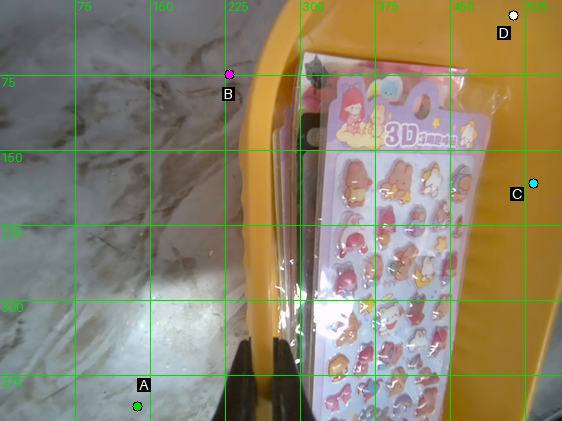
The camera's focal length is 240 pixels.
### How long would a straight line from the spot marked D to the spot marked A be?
25.3 centimeters

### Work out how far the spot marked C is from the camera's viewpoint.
13.0 centimeters

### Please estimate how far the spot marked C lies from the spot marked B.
16.2 centimeters

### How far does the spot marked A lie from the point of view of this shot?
12.2 centimeters

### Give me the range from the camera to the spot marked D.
11.2 centimeters

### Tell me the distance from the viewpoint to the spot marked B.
11.8 centimeters

